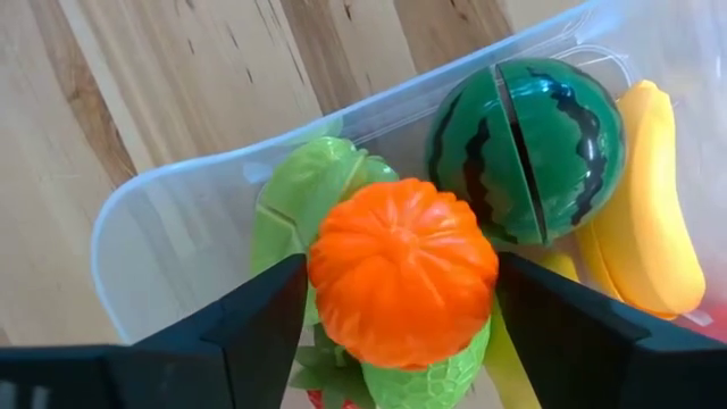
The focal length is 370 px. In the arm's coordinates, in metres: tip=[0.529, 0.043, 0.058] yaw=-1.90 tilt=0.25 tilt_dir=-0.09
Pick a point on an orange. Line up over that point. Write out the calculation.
Orange: at (403, 278)
Spot straight below the gripper: (403, 268)
Offset right in the picture ≈ 0.000 m
Offset up in the picture ≈ 0.003 m
Picture right, in the arm's axes = (cos(yaw), sin(yaw)) = (cos(-1.90), sin(-1.90)) = (-0.323, -0.946)
Picture up, in the arm's axes = (-sin(yaw), cos(yaw)) = (0.946, -0.323)
Move = offset right × picture right + offset up × picture up = 0.000 × (-0.323, -0.946) + 0.003 × (0.946, -0.323) = (0.003, -0.001) m
New position = tip + move = (0.529, 0.043) + (0.003, -0.001) = (0.532, 0.042) m
Length of the move = √(0.003² + (-0.001)²) = 0.003 m
Already lined up (within 0.02 m)? 0.003 < 0.02, so yes
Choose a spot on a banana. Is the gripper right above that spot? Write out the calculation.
Banana: at (642, 205)
Spot straight below the gripper: (403, 268)
Offset right in the picture ≈ 0.085 m
Offset up in the picture ≈ 0.016 m
Picture right, in the arm's axes = (cos(yaw), sin(yaw)) = (cos(-1.90), sin(-1.90)) = (-0.323, -0.946)
Picture up, in the arm's axes = (-sin(yaw), cos(yaw)) = (0.946, -0.323)
Move = offset right × picture right + offset up × picture up = 0.085 × (-0.323, -0.946) + 0.016 × (0.946, -0.323) = (-0.012, -0.086) m
New position = tip + move = (0.529, 0.043) + (-0.012, -0.086) = (0.517, -0.043) m
Length of the move = √((-0.012)² + (-0.086)²) = 0.087 m
Lined up (within 0.02 m)? 0.087 ≥ 0.02, so no
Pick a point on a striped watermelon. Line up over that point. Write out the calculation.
Striped watermelon: at (529, 136)
Spot straight below the gripper: (403, 268)
Offset right in the picture ≈ 0.035 m
Offset up in the picture ≈ 0.038 m
Picture right, in the arm's axes = (cos(yaw), sin(yaw)) = (cos(-1.90), sin(-1.90)) = (-0.323, -0.946)
Picture up, in the arm's axes = (-sin(yaw), cos(yaw)) = (0.946, -0.323)
Move = offset right × picture right + offset up × picture up = 0.035 × (-0.323, -0.946) + 0.038 × (0.946, -0.323) = (0.025, -0.045) m
New position = tip + move = (0.529, 0.043) + (0.025, -0.045) = (0.554, -0.002) m
Length of the move = √(0.025² + (-0.045)²) = 0.051 m
Already lined up (within 0.02 m)? 0.051 ≥ 0.02, so no
